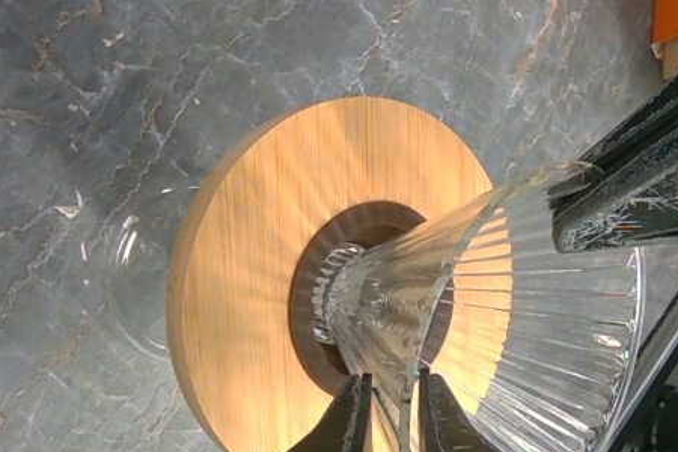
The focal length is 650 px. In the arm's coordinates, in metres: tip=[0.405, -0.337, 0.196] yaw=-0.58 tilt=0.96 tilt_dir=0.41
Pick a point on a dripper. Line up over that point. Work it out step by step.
Dripper: at (523, 324)
Spot straight below the gripper: (304, 355)
Gap right in the image ≈ 0.062 m
Gap up in the image ≈ 0.006 m
Image right, in the arm's axes = (cos(yaw), sin(yaw)) = (cos(-0.58), sin(-0.58)) = (0.836, -0.548)
Image up, in the arm's axes = (-sin(yaw), cos(yaw)) = (0.548, 0.836)
Move = gap right * image right + gap up * image up = 0.062 * (0.836, -0.548) + 0.006 * (0.548, 0.836) = (0.055, -0.029) m
Target = tip + move = (0.405, -0.337) + (0.055, -0.029) = (0.460, -0.366) m
Length of the move = sqrt(0.055^2 + (-0.029)^2) = 0.062 m
Already lined up (within 0.02 m)? 0.062 >= 0.02, so no
